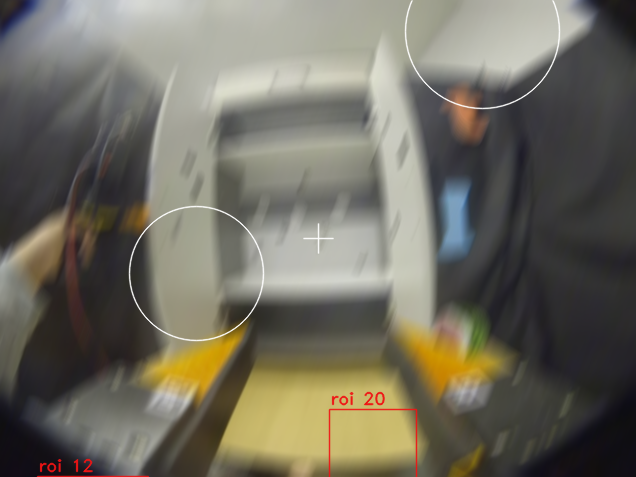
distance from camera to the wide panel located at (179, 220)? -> roughly 49.7 cm
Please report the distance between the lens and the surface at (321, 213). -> roughly 94.9 cm
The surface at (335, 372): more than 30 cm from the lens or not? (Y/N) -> Y
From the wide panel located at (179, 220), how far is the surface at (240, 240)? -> roughly 41.9 cm
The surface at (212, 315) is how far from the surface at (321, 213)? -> roughly 56.5 cm
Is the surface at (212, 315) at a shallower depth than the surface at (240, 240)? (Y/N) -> Y
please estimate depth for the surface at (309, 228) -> roughly 95.5 cm
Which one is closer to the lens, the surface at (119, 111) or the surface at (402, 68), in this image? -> the surface at (119, 111)
